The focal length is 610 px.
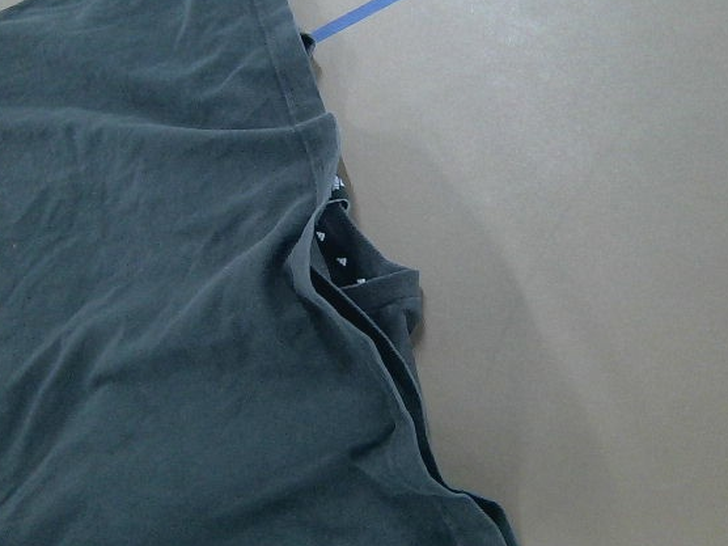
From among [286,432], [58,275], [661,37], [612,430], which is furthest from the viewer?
[58,275]

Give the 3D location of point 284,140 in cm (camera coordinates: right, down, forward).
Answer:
(-4.5, -7.5, 34.1)

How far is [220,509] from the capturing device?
310 mm

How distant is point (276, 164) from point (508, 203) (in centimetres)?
13.0

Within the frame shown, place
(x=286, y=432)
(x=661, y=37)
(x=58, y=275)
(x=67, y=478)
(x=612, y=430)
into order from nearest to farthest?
(x=612, y=430) < (x=286, y=432) < (x=661, y=37) < (x=67, y=478) < (x=58, y=275)

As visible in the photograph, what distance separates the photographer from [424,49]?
365 millimetres

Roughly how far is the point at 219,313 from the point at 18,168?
232 millimetres

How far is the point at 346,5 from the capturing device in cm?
39.5

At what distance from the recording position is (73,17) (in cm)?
44.7

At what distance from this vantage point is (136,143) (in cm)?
38.6

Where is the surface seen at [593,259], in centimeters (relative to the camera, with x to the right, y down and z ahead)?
(11.4, -0.7, 30.0)

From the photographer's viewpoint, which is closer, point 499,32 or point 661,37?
point 661,37

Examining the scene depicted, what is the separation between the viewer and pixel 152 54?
0.411 metres

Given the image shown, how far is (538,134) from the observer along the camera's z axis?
32.8 cm

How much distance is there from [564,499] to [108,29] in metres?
0.421

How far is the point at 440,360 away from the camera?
31.1 centimetres

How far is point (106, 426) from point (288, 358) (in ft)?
0.411

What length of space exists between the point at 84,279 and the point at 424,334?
0.731 feet

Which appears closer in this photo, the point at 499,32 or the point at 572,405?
the point at 572,405

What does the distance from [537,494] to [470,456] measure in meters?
0.034

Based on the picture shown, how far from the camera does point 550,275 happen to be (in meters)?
0.305

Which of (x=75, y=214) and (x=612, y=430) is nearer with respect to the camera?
(x=612, y=430)

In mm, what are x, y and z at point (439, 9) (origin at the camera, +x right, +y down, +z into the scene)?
(46, -162, 370)
